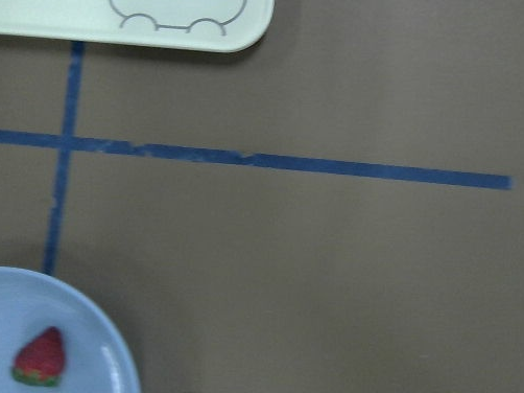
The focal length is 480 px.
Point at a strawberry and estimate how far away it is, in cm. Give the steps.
Position in the image: (38, 366)
Endpoints: (16, 356), (64, 356)
Apparent span = 64 − 16 = 48 px
Real span ≈ 3.3 cm
Depth = focal length × real span ÷ apparent span = 480 × 3.3 ÷ 48 = 33.0 cm
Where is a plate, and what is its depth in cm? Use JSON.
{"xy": [20, 301], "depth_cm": 34.2}
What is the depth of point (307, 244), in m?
0.34
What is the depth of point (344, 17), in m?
0.35
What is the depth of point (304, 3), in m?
0.35
